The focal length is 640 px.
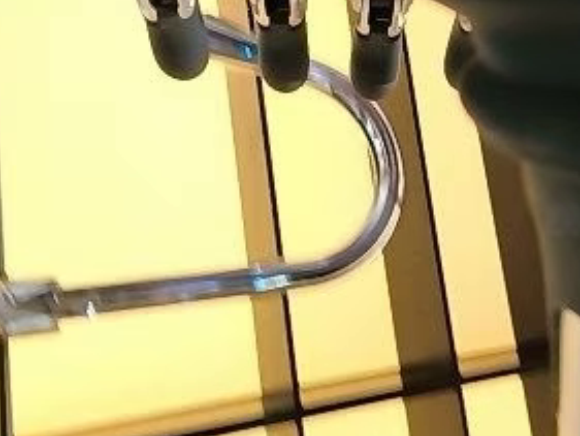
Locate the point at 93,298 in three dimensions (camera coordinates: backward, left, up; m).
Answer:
(-0.432, 0.127, -0.053)

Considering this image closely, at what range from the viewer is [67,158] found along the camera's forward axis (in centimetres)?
67.7

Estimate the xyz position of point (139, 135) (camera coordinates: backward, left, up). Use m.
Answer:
(-0.697, 0.158, 0.087)

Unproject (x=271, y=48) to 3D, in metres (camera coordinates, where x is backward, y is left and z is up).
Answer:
(-0.183, 0.005, 0.048)

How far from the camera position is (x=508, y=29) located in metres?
0.06

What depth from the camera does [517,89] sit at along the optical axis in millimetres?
66

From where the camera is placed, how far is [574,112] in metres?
0.06

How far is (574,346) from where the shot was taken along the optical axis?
0.240 feet

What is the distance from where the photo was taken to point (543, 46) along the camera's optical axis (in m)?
0.06

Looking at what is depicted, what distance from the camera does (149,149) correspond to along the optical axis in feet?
2.29

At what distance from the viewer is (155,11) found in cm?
15.5

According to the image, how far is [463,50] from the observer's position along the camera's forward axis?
7.5cm
